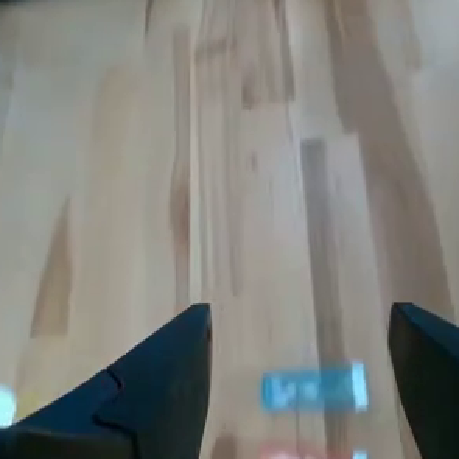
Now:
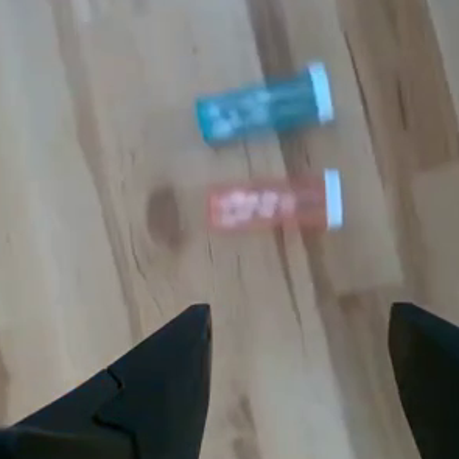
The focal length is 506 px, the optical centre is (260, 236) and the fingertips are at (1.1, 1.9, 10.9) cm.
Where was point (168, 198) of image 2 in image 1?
[230, 446]
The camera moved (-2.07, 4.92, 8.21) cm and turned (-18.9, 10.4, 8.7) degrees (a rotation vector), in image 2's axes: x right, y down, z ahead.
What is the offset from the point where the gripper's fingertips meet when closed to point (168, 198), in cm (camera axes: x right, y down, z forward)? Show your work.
Match in image 1: (230, 446)
Lens distortion: small
Without the rotation = (230, 446) rotated by (18.9, -10.4, -8.7) degrees = (160, 280)
Shift in y = 280 - 198 = 82 px
Pixels from centre = 280 - 236 = 44 px
Depth = (focal length * move down - pixels from centre * move ahead) / shift = (506 * 4.92 - 44 * 8.21) / 82 = (2489.52 - 361.24) / 82 = 2128.28 / 82 = 26.0 cm
Right of the camera = (x - centre x) * depth / focal length = (168 - 260) * 26.0 / 506 = -4.7 cm
Down from the camera = (y - centre y) * depth / focal length = (198 - 236) * 26.0 / 506 = -2.0 cm
From the fingertips = (right, down, depth) - fingertips = (-4.7, -2.0, 26.0) - (1.1, 1.9, 10.9) = (-5.8, -3.9, 15.1) cm
Between the fingers? no
